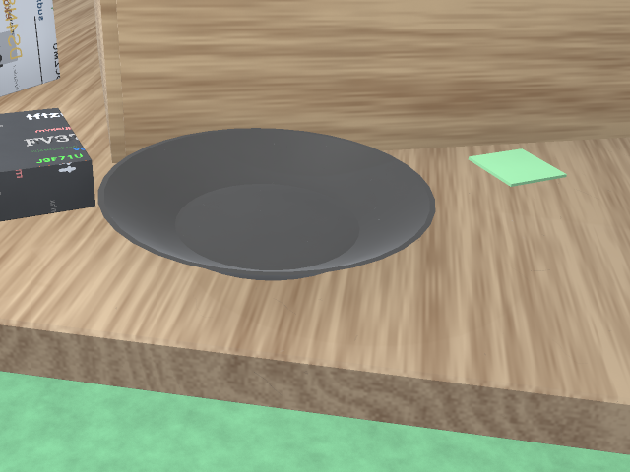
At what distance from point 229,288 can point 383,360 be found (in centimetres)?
8.6

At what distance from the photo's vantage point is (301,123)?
512 mm

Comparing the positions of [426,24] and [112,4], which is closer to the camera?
[112,4]

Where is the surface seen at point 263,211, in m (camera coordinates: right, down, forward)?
(-0.029, -0.014, 0.438)

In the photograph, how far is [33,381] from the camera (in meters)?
1.714

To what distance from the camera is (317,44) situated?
48.9 cm

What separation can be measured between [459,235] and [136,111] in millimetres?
208

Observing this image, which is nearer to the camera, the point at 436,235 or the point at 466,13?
the point at 436,235

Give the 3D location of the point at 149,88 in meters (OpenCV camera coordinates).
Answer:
(-0.100, -0.090, 0.474)

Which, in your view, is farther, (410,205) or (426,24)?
(426,24)

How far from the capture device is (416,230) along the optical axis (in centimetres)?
38.7

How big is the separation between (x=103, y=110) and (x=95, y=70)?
99 mm

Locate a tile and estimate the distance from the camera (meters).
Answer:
[517, 167], 0.520 meters

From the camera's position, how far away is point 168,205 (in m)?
0.433

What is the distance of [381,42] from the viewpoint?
500 mm

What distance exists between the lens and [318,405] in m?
0.341

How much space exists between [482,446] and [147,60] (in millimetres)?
1346

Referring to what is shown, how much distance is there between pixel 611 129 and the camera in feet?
1.909
